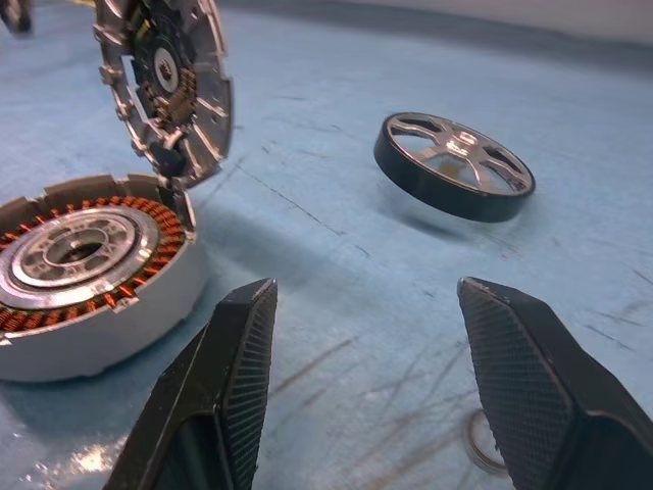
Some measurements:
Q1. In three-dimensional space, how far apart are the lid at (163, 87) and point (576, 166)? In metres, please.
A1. 0.238 m

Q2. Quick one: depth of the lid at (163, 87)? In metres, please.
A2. 0.157 m

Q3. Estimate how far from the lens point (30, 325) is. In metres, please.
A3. 0.130 m

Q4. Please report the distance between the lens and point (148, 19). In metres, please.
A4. 0.147 m

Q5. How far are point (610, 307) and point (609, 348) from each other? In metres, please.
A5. 0.022 m

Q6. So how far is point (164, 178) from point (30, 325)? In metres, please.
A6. 0.072 m

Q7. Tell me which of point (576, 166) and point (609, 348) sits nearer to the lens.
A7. point (609, 348)

